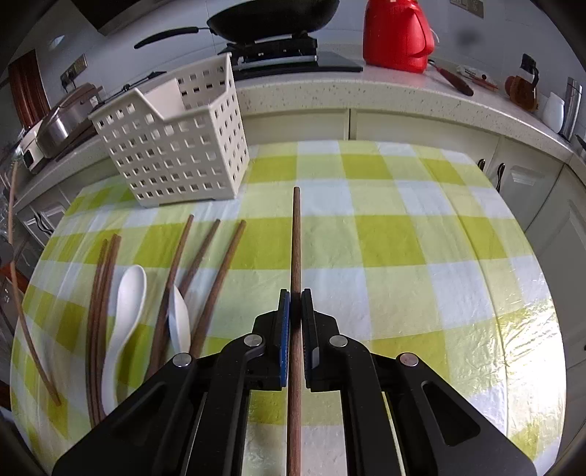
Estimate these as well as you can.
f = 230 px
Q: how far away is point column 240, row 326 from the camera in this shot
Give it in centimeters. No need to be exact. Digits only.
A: 15
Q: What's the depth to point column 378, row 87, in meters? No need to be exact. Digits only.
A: 0.21
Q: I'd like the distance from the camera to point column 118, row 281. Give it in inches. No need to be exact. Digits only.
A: 7
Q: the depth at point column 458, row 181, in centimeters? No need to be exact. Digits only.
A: 23
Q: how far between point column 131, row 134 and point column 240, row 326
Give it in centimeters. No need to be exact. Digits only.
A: 21
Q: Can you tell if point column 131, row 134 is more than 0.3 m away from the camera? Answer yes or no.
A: no
